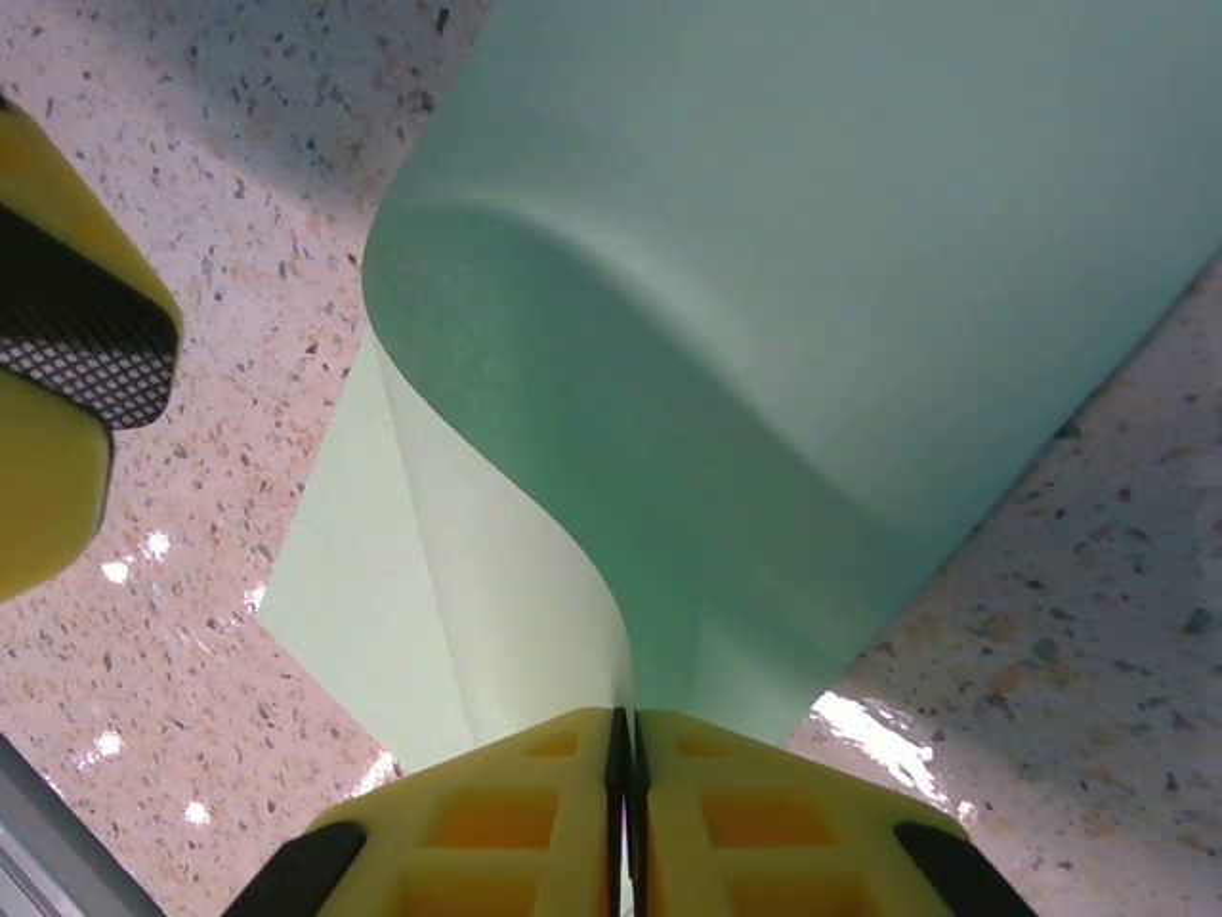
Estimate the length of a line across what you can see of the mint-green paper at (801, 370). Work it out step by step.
Real span ≈ 10.7 cm
Edges: (384, 370), (1110, 370)
Span in pixels = 1110 - 384 = 726 px
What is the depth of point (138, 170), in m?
0.149
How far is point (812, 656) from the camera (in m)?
0.107
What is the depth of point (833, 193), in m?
0.093
